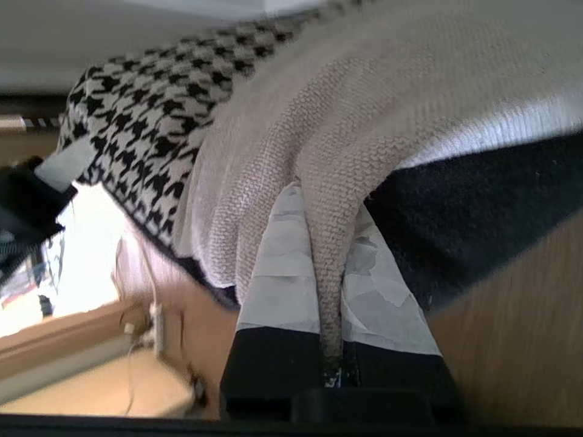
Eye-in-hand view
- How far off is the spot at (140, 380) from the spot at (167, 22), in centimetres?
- 131.3 cm
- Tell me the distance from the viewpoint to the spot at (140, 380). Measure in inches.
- 57.0 in
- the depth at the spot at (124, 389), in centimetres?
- 141.2 cm
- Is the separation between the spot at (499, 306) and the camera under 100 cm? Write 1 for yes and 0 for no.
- 1
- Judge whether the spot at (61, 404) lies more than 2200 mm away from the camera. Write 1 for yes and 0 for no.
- 0
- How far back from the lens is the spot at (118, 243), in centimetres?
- 181.9 cm
